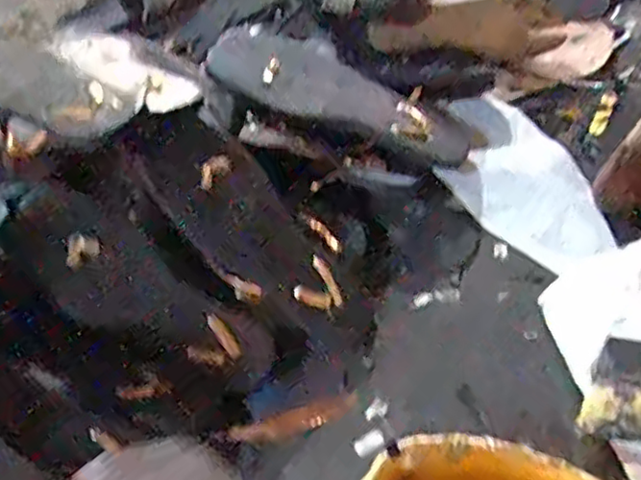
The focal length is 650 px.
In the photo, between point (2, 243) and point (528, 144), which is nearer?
point (2, 243)

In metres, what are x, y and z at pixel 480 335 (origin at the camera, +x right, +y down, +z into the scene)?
(0.138, 0.083, 0.567)

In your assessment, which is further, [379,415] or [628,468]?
[379,415]

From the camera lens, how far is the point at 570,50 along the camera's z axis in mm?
783

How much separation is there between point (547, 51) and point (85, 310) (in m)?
0.598

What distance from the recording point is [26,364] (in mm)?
482

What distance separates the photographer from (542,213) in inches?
24.71

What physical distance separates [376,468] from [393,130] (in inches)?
13.43

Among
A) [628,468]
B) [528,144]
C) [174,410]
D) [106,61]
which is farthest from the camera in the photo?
[528,144]

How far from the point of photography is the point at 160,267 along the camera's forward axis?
0.549 m

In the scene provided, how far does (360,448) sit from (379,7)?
1.735 ft

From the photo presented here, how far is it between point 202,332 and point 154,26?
52.8 centimetres

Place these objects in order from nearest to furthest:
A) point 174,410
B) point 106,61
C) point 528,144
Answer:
1. point 174,410
2. point 106,61
3. point 528,144

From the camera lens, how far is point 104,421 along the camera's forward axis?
49.7cm

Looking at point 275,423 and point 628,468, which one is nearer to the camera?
point 628,468

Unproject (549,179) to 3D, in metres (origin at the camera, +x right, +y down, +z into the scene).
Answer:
(0.228, -0.061, 0.650)

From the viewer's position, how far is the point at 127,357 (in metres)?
0.523

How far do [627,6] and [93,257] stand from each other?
0.697 meters

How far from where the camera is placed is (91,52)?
1.978 ft

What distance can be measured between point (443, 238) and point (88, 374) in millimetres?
334

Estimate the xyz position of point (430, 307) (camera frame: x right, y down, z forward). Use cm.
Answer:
(9.9, 6.1, 59.0)

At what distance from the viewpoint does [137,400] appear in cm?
51.6

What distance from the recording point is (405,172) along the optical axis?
0.642 metres
